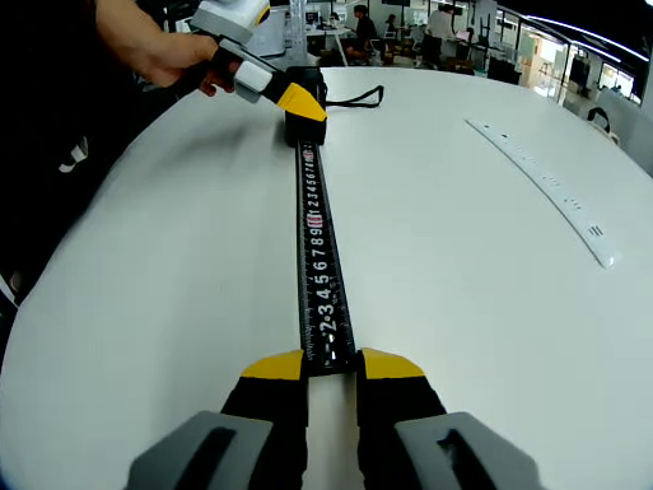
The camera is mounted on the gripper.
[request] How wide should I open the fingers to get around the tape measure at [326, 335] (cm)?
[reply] about 2.4 centimetres
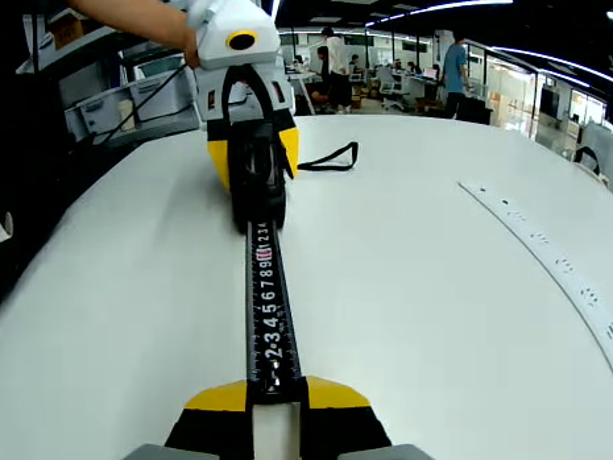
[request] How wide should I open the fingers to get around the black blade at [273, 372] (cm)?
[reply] about 2.4 centimetres
